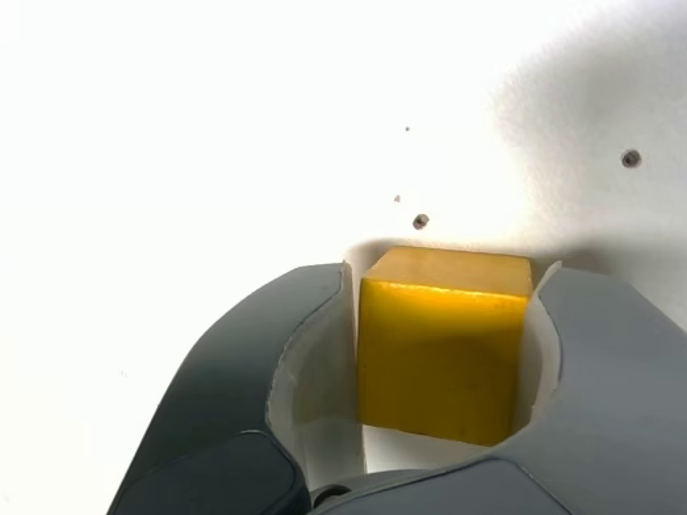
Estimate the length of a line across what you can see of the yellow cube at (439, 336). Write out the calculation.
Actual size ≈ 5.1 cm
Edge pixels: (426, 434), (451, 250)
Size in pixels = √((451 - 426)² + (434 - 250)²) = 186 px
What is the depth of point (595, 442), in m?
0.07
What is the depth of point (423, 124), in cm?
14.3
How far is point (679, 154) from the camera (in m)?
0.13
